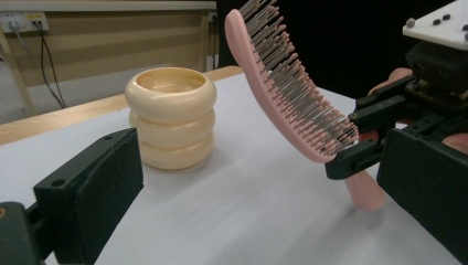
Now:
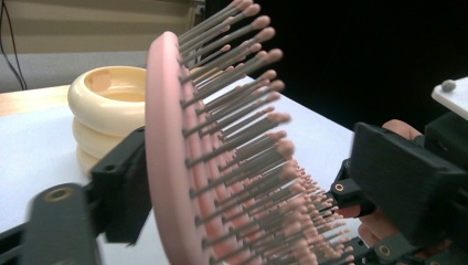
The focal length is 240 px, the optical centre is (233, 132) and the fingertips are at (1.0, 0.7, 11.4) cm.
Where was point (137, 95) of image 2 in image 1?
[176, 90]
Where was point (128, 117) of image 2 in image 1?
[174, 106]
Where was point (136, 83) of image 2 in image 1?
[174, 81]
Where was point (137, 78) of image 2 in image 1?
[175, 77]
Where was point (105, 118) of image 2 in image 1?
[156, 108]
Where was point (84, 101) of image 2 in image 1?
[138, 96]
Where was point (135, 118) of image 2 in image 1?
[179, 106]
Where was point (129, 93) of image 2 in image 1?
[169, 90]
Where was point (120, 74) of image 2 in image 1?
[161, 75]
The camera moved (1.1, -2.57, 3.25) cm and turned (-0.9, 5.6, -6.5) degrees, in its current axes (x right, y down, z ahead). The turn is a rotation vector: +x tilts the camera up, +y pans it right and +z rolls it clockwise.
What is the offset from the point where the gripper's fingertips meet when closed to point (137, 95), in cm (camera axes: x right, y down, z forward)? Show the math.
Same point in image 1: (176, 90)
Lens distortion: small
Without the rotation = (176, 90) rotated by (0.9, -5.6, 6.5) degrees = (156, 77)
Parallax in x = 156 - 137 = 19 px
Pixels from centre = 156 - 233 = -77 px
Depth = (focal length × move right - pixels from centre × move ahead) / parallax = (240 × 1.1 - (-77) × 3.25) / 19 = (264 - (-250.25)) / 19 = 514.25 / 19 = 27.1 cm
Right of the camera = (x - centre x) × depth / focal length = (137 - 233) × 27.1 / 240 = -10.8 cm
Down from the camera = (y - centre y) × depth / focal length = (95 - 132) × 27.1 / 240 = -4.2 cm
From the fingertips = (right, down, depth) - fingertips = (-10.8, -4.2, 27.1) - (1.0, 0.7, 11.4) = (-11.8, -4.9, 15.7) cm
Between the fingers? no
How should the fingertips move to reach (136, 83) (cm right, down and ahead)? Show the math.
Same point in image 1: (174, 81)
Lens distortion: small
Without the rotation = (174, 81) rotated by (0.9, -5.6, 6.5) degrees = (155, 68)
Parallax in x = 155 - 136 = 19 px
Pixels from centre = 155 - 233 = -78 px
Depth = (focal length × move right - pixels from centre × move ahead) / parallax = (240 × 1.1 - (-78) × 3.25) / 19 = (264 - (-253.5)) / 19 = 517.5 / 19 = 27.2 cm
Right of the camera ≈ -11.2 cm
Down from the camera ≈ -5.6 cm
From the fingertips = (right, down, depth) - fingertips = (-11.2, -5.6, 27.2) - (1.0, 0.7, 11.4) = (-12.2, -6.3, 15.8) cm
Between the fingers? no
